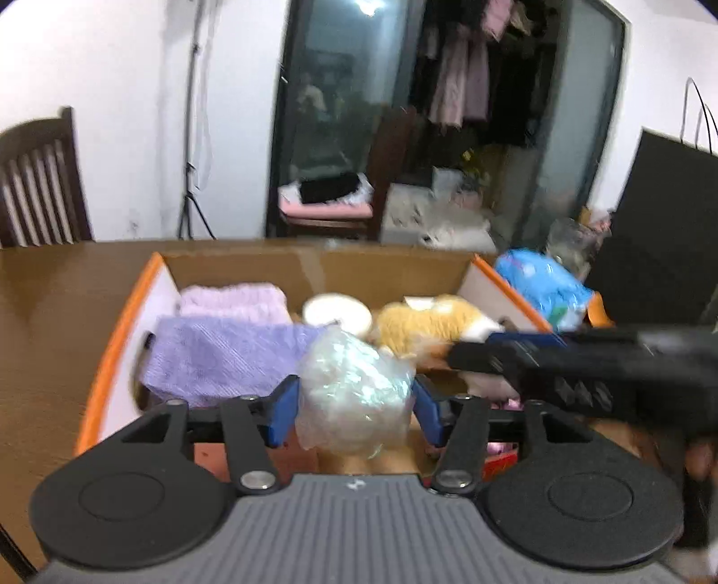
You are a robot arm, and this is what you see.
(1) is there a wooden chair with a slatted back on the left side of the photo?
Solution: yes, a dark wooden chair with a slatted back is on the left.
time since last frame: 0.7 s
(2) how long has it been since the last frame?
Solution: 0.7 s
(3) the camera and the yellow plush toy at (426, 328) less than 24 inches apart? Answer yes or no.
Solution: yes
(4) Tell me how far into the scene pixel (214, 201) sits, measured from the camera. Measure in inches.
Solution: approximately 61.0 inches
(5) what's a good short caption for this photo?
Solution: gripper over a box of household items
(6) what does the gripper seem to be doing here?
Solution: it seems to be moving a crumpled, shiny clear plastic item into or out of a box of mixed things.
